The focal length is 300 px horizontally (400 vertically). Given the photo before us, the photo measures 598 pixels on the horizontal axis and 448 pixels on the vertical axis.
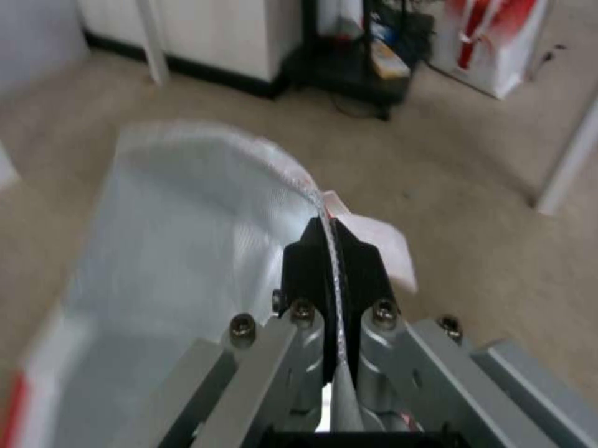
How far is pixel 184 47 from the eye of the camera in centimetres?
107.6

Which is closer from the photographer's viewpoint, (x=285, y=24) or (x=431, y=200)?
(x=431, y=200)

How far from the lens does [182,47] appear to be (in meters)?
1.081

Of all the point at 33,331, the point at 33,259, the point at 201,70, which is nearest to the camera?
the point at 33,331

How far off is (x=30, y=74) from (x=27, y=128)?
13.29 inches

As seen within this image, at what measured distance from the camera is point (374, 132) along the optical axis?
0.893m

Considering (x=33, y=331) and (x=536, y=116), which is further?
(x=536, y=116)

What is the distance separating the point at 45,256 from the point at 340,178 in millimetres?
654

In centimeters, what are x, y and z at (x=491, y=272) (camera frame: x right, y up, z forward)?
(37.5, -6.8, 58.6)

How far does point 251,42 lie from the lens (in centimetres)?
94.6

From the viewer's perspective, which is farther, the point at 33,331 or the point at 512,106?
the point at 512,106

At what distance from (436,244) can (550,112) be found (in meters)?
0.694

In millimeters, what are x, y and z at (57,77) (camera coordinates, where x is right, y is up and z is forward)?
(-908, 420, 1122)

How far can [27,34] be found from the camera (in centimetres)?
108.4

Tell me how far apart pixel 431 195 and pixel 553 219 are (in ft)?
0.859

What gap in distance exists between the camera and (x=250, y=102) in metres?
1.005

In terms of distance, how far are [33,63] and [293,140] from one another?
104.4 centimetres

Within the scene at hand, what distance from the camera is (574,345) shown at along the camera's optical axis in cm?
49.0

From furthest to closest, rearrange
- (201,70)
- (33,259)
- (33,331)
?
(201,70) > (33,259) > (33,331)

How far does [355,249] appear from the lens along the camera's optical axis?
0.121 meters

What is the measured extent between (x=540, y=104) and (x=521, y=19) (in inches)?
9.34

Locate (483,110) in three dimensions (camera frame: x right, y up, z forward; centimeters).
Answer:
(60.4, 28.5, 97.9)

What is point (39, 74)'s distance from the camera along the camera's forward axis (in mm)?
1141
